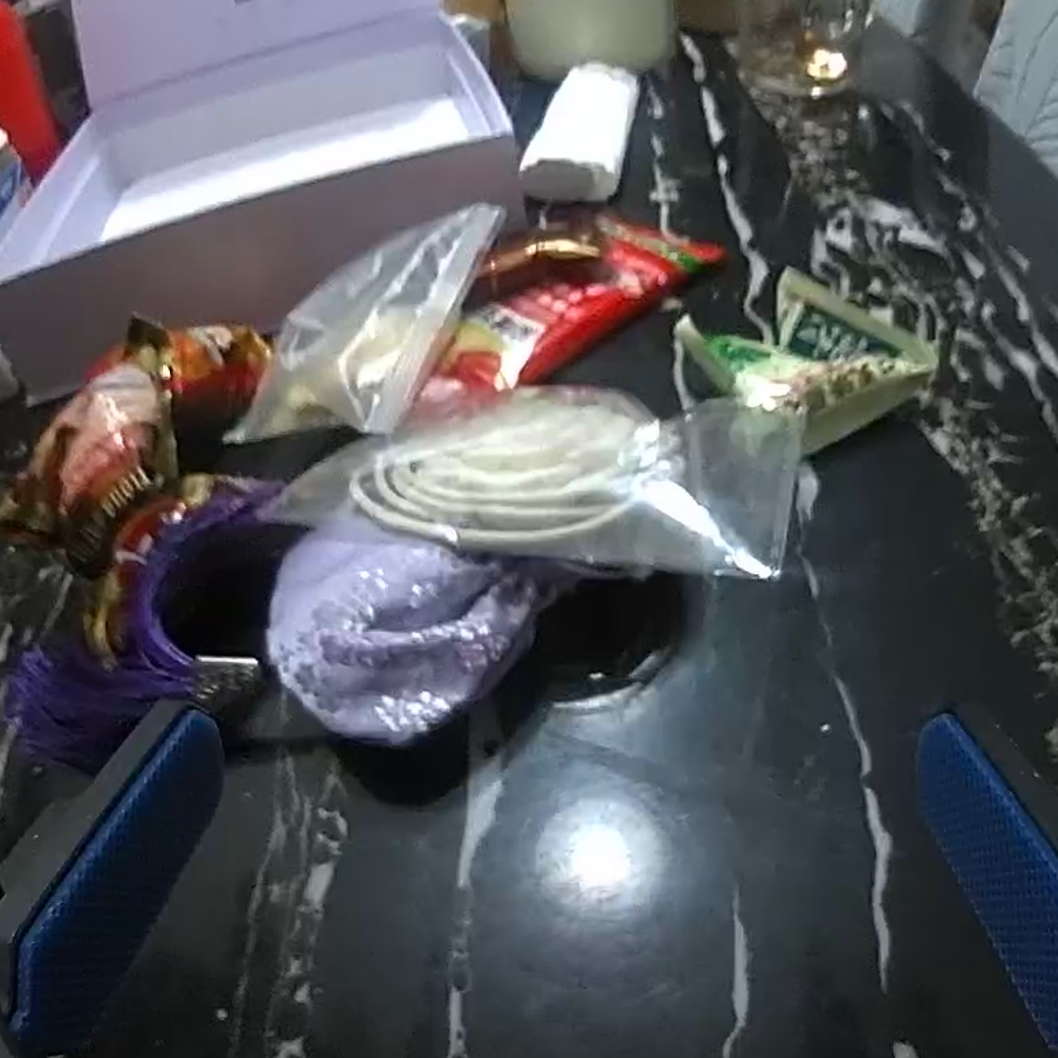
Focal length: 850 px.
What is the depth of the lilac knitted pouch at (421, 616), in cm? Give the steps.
Real size ≈ 4.5 cm
Edges: (391, 746), (438, 546)
Apparent size = sqrt((438 - 391)^2 + (746 - 546)^2) = 205 px
Depth = focal length * real size / apparent size = 850 * 4.5 / 205 = 18.7 cm
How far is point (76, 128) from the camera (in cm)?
44.5
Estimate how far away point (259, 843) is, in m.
0.169
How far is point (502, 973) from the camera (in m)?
0.146
